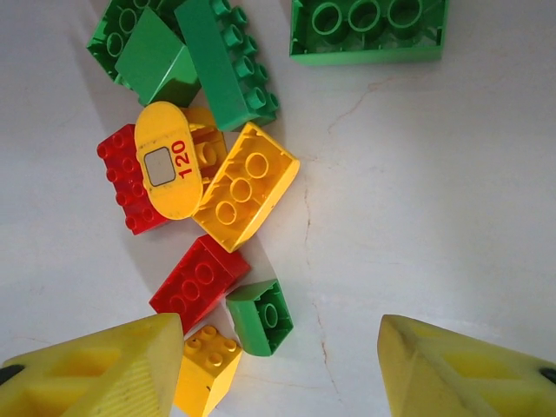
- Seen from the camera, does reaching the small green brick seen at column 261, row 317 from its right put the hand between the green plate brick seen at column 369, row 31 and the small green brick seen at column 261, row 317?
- yes
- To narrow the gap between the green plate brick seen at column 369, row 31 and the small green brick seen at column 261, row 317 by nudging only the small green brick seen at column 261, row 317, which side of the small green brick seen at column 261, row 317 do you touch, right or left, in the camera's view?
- left
